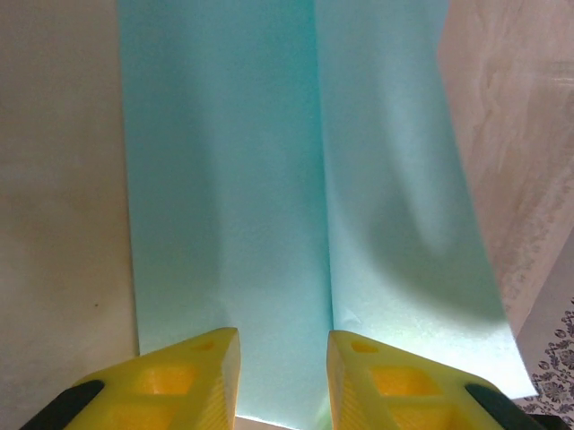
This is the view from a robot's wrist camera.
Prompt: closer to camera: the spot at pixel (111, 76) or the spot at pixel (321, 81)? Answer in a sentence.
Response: The spot at pixel (111, 76) is closest.

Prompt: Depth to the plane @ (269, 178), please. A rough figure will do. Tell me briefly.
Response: 9 cm from the camera.

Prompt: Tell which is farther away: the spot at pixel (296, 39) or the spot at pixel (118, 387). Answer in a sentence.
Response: The spot at pixel (296, 39) sits farther back.

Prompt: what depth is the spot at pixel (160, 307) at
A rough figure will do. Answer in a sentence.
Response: It's roughly 8 cm from the lens.

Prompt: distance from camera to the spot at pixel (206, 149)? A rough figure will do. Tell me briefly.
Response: Close to 7 cm.

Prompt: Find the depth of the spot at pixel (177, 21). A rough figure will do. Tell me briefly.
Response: 6 cm or so.

